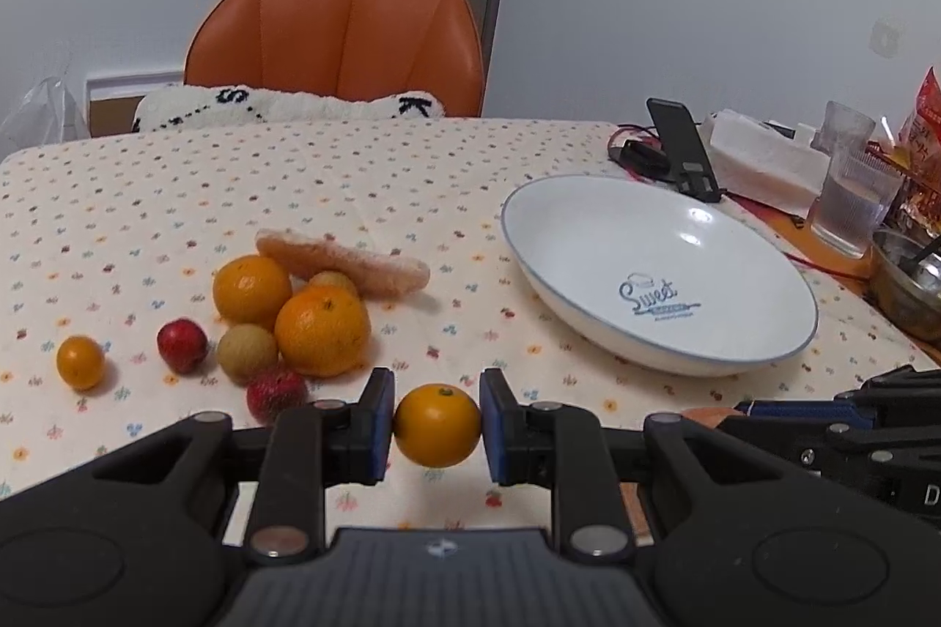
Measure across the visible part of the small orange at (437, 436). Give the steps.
Real size ~ 2.2 cm
Opposite edges: (437, 383), (437, 469)
Size in pixels = 469 - 383 = 86 px
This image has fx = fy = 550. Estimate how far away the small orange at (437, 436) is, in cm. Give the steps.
Distance from the camera = focal length * real size / size in pixels = 550 * 2.2 / 86 = 14.1 cm
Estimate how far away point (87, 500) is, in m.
0.057
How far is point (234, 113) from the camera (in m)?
0.728
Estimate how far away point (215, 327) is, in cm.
25.6
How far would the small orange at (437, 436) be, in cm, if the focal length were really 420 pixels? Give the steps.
Distance from the camera = focal length * real size / size in pixels = 420 * 2.2 / 86 = 10.7 cm
